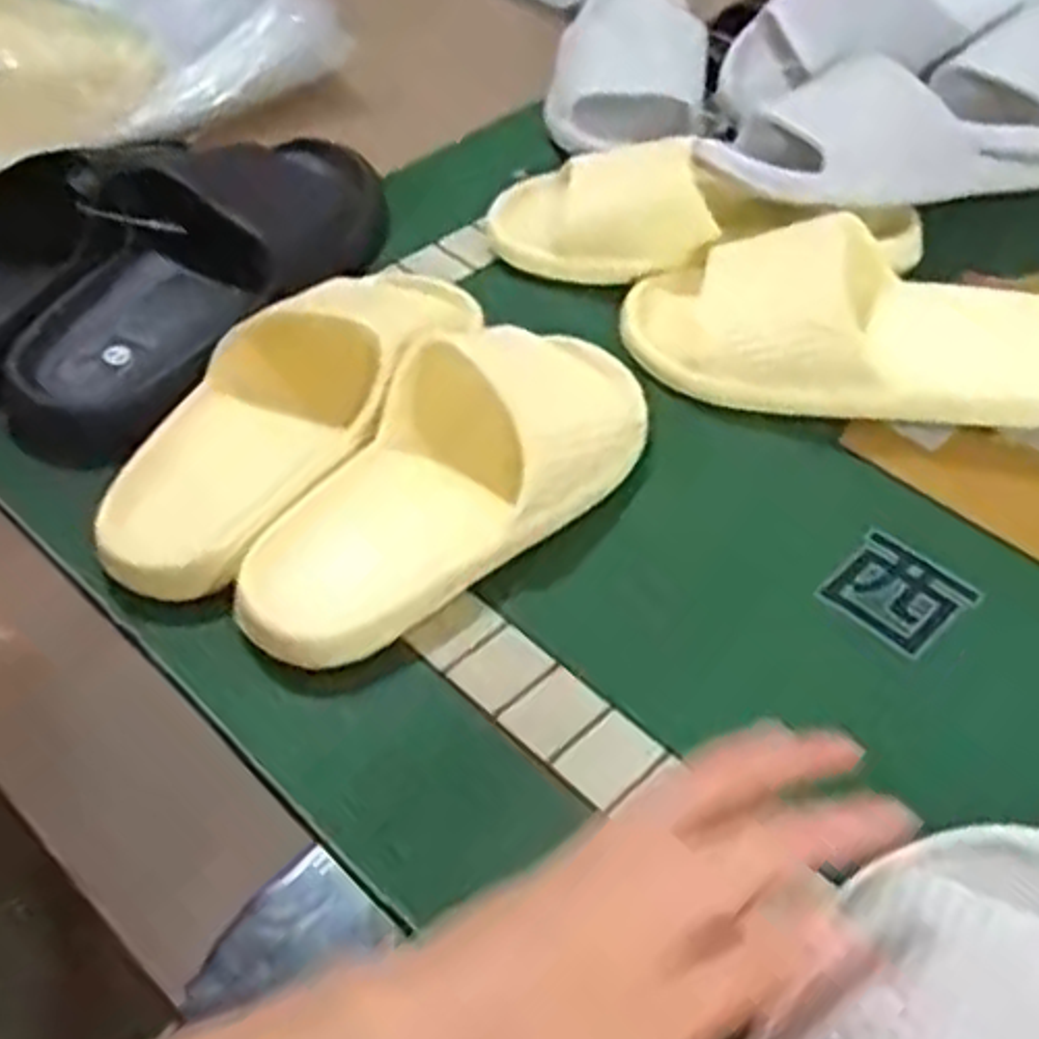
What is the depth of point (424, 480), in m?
0.528
